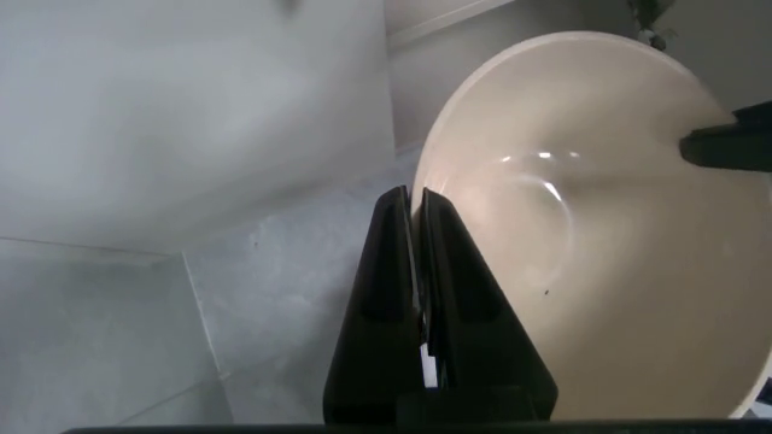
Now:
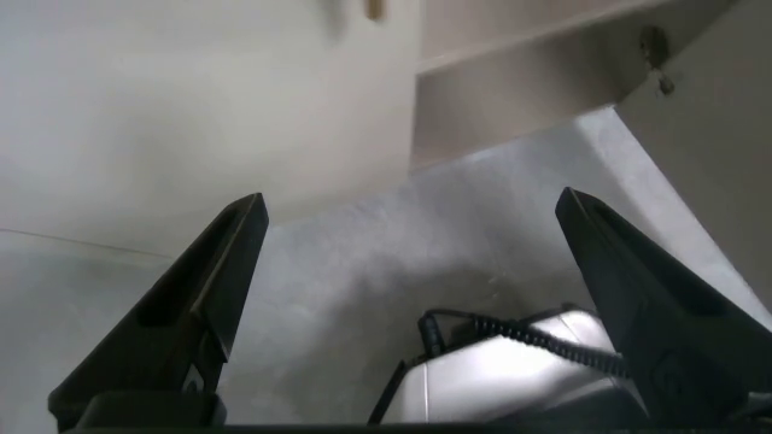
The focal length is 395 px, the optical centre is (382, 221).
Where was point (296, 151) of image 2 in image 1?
[270, 137]
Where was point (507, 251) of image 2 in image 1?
hidden
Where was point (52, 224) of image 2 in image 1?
[25, 228]
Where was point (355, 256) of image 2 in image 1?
[348, 242]
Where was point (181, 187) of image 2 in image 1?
[155, 182]
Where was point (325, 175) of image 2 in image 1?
[306, 161]
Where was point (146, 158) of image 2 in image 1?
[110, 154]
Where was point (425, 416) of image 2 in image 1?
hidden
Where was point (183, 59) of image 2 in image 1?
[125, 44]
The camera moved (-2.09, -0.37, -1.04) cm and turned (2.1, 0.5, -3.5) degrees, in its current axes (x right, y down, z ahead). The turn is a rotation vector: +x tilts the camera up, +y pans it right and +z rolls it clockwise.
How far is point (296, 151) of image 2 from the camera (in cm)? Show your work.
In image 1: (270, 137)
Lens distortion: small
Corrected for the turn = (270, 137) rotated by (-2.1, -0.5, 3.5) degrees = (272, 145)
Parallax in x = 272 - 296 = -24 px
Pixels from centre = 272 - 382 = -110 px
Depth = (focal length * move right - pixels from centre * move ahead) / parallax = (395 * (-2.09) - (-110) * (-1.04)) / (-24) = (-825.55 - 114.4) / (-24) = -939.95 / (-24) = 39.2 cm
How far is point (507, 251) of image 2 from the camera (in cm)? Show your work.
In image 1: hidden, so can't triangulate
Estimated depth ≈ 71.1 cm
